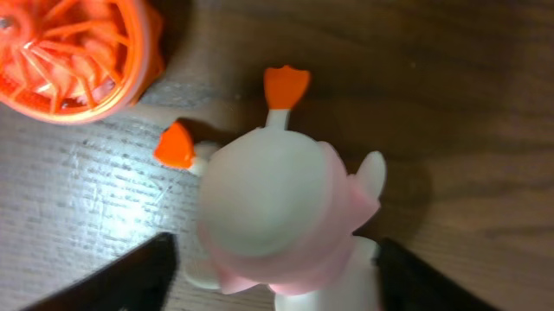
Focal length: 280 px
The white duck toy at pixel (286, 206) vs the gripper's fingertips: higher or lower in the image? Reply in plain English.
In the image, the white duck toy at pixel (286, 206) appears higher than the gripper's fingertips.
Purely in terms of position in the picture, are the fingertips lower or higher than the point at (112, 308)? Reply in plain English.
In the picture, the fingertips appear higher than the point at (112, 308).
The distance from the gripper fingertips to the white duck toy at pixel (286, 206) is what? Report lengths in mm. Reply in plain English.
Measured at the fingertips, my distance to the white duck toy at pixel (286, 206) is 27 mm.
